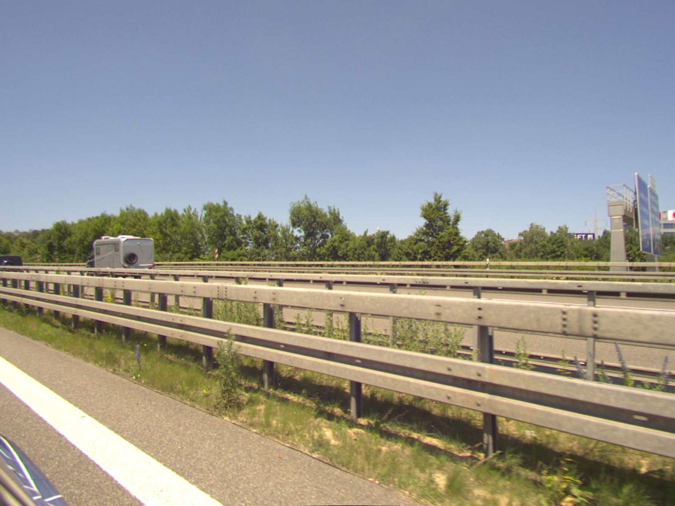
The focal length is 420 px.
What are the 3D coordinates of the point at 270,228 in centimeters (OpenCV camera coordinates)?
(-670, -239, 4227)

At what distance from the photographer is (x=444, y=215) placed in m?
28.2

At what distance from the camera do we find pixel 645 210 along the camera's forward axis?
26.8 metres

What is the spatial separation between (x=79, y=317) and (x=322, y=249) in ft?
80.3

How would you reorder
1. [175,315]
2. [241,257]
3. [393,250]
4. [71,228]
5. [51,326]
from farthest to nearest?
[71,228]
[241,257]
[393,250]
[175,315]
[51,326]

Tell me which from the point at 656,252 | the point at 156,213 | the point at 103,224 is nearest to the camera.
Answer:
the point at 656,252

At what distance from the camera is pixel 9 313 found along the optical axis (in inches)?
473

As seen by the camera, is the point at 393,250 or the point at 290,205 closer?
the point at 393,250

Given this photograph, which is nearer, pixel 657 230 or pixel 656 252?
pixel 657 230

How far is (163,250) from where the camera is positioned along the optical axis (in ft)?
89.1

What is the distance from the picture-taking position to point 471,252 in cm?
2658

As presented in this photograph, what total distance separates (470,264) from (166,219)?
37237 millimetres

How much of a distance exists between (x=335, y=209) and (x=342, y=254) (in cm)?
489

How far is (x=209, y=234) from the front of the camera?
45985 mm

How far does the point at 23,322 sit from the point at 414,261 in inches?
911

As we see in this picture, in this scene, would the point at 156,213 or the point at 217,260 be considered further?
the point at 156,213

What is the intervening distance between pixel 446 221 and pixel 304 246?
47.6 ft

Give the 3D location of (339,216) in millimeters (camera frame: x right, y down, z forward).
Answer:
(201, -3031, 35440)

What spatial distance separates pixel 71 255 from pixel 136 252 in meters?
47.2

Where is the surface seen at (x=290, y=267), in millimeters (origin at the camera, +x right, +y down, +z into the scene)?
(-3613, 1145, 32991)

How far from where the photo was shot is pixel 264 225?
41365 millimetres

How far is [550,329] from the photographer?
2.63 meters

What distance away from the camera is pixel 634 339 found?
7.75ft
